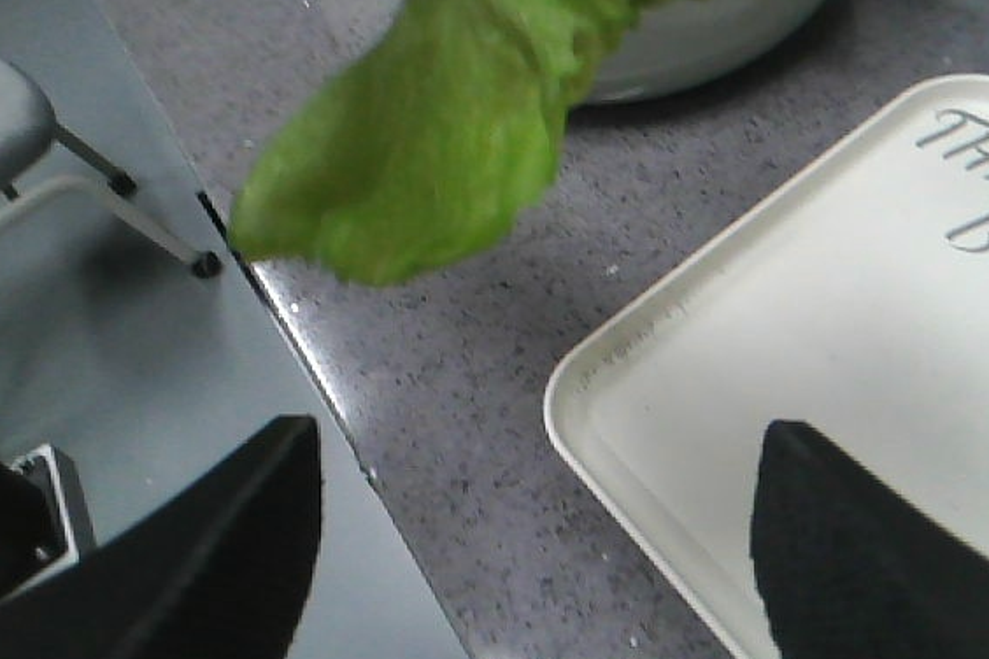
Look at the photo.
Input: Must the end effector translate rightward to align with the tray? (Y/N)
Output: Y.
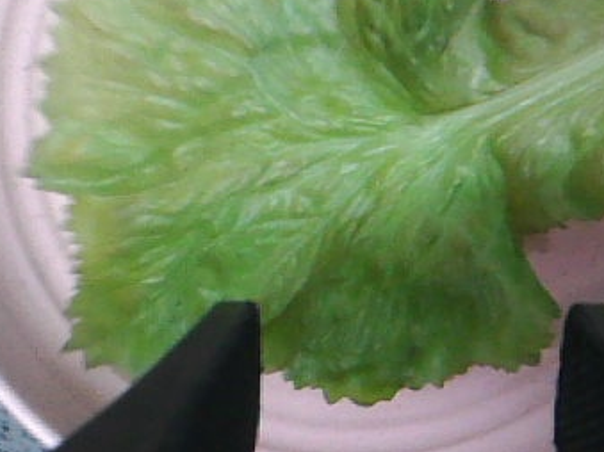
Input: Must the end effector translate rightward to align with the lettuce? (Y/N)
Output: N.
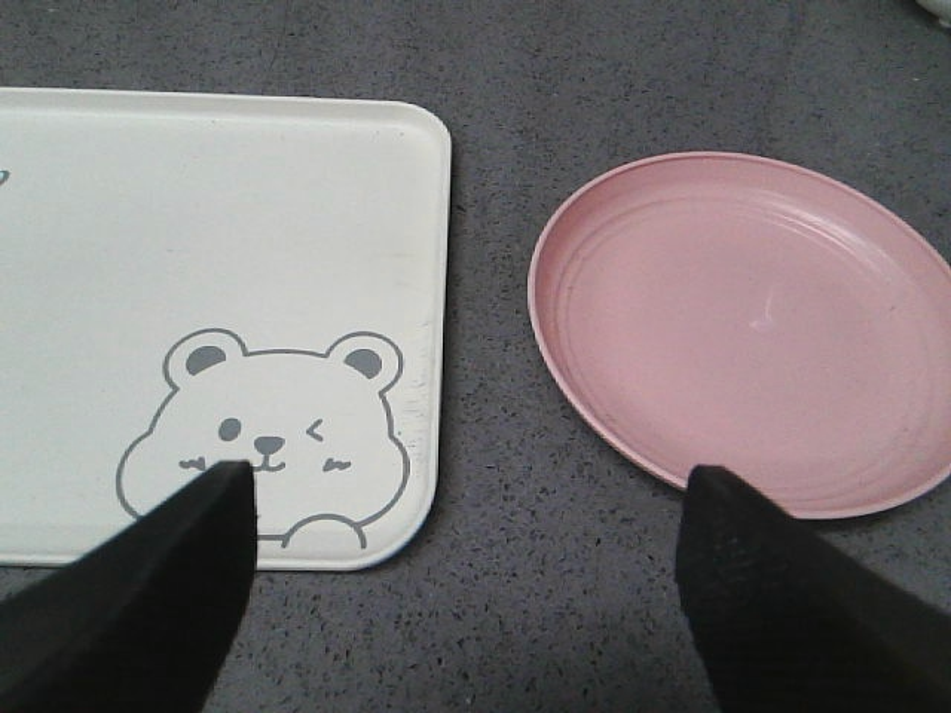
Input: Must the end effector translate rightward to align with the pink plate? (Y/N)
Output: Y.
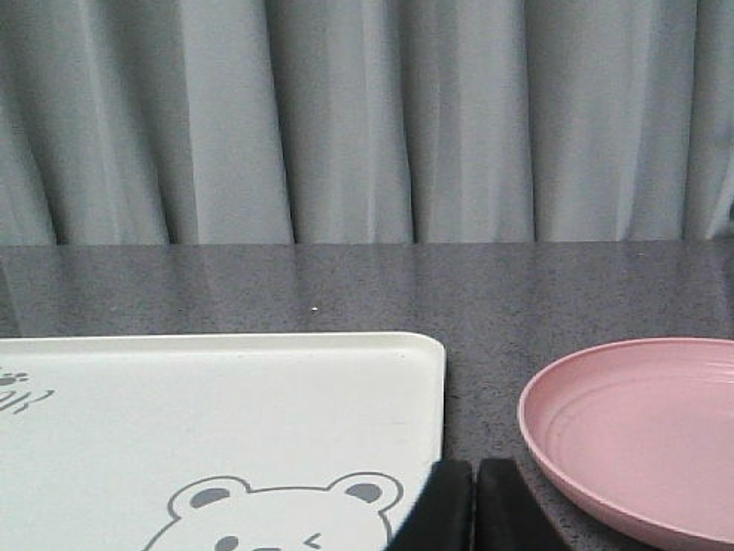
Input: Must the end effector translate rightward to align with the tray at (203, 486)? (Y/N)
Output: N.
